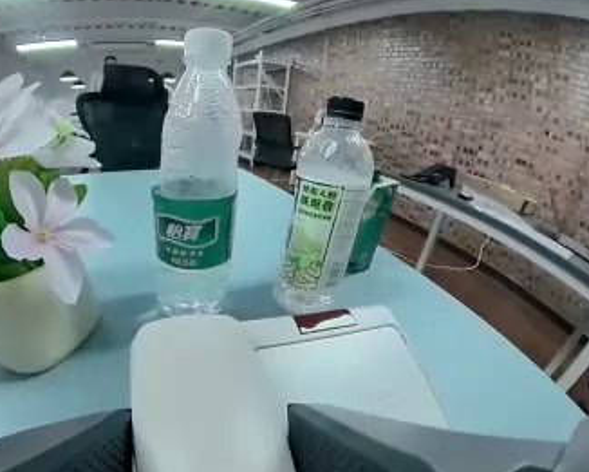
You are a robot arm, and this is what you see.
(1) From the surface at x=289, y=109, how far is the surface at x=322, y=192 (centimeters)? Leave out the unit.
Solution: 552.8
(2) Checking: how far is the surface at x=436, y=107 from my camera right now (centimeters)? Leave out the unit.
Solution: 315.1
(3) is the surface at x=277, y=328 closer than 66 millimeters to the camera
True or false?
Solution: false
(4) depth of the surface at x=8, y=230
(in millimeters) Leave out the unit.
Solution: 82
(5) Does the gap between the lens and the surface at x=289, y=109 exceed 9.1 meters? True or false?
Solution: false
